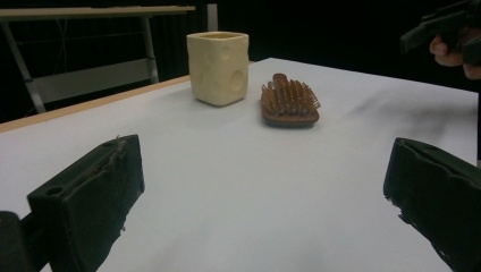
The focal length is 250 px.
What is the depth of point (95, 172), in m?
0.065
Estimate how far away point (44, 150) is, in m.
0.294
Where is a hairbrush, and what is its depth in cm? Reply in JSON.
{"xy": [289, 102], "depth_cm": 35.5}
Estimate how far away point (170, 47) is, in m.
2.333
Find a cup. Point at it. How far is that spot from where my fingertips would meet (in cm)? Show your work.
Where the fingertips would meet: pixel (262, 150), depth ≈ 11.2 cm
Cup: pixel (218, 48), depth ≈ 36.5 cm
Forward = object depth − fingertip depth = 36.5 − 11.2 = 25.3 cm
Right of the fingertips ≈ -4.2 cm
Down from the fingertips ≈ -13.7 cm
Distance = √(forward² + right² + down²) = √(25.3² + (-4.2)² + (-13.7)²) = 29.1 cm
